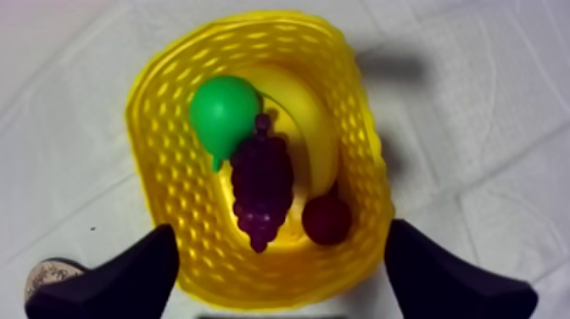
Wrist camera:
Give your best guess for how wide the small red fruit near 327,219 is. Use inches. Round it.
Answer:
Roughly 2 in.
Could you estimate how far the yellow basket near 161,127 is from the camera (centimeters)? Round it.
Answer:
About 26 cm.
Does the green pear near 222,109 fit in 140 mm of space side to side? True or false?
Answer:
true
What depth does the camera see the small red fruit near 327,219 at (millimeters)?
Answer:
It's roughly 283 mm from the lens.
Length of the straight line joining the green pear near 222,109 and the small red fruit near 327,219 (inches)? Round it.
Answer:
5 in
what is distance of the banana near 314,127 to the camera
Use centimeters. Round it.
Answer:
28 cm or so.
